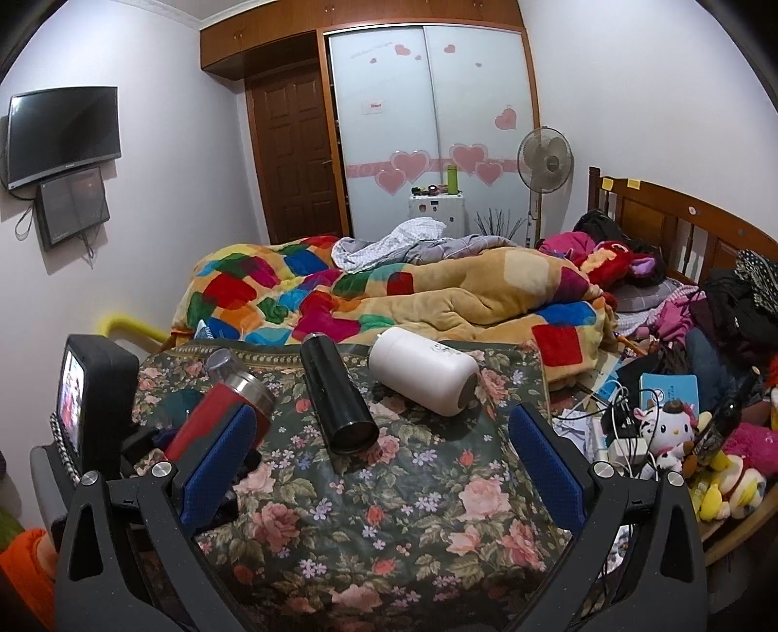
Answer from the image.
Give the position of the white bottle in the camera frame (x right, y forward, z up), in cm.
5.6, 34.5, -5.9
